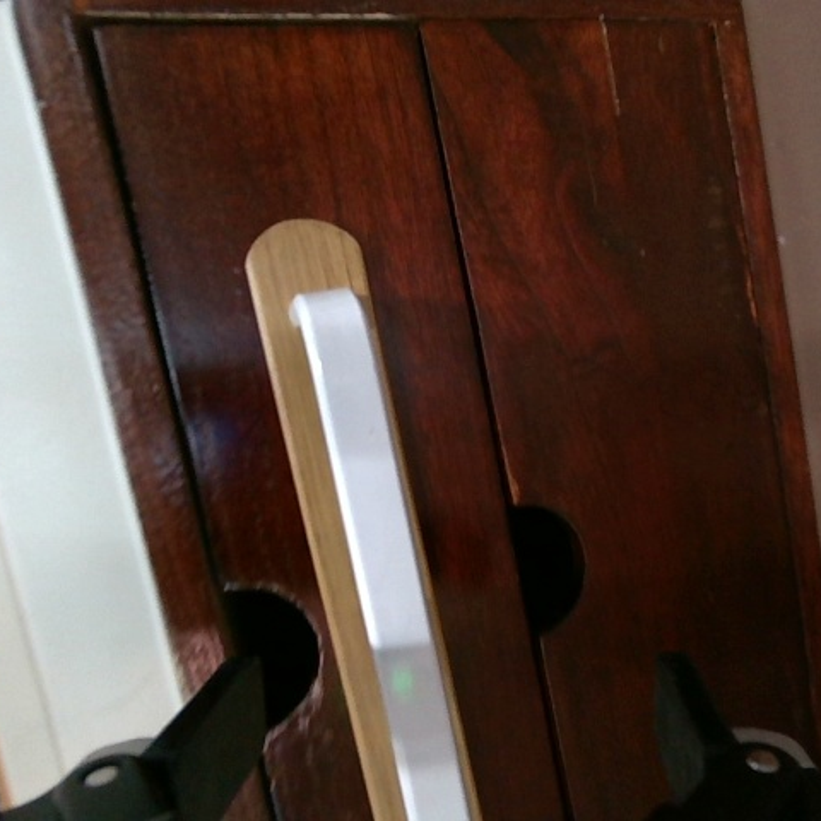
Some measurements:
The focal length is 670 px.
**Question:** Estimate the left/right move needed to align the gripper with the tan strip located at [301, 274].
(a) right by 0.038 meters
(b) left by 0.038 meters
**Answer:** b

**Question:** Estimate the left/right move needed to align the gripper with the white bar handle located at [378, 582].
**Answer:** left by 0.016 meters

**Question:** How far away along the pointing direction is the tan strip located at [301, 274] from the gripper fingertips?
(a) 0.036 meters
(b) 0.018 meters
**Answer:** b

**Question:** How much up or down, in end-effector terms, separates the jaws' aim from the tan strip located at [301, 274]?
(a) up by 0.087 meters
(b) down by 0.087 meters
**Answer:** a

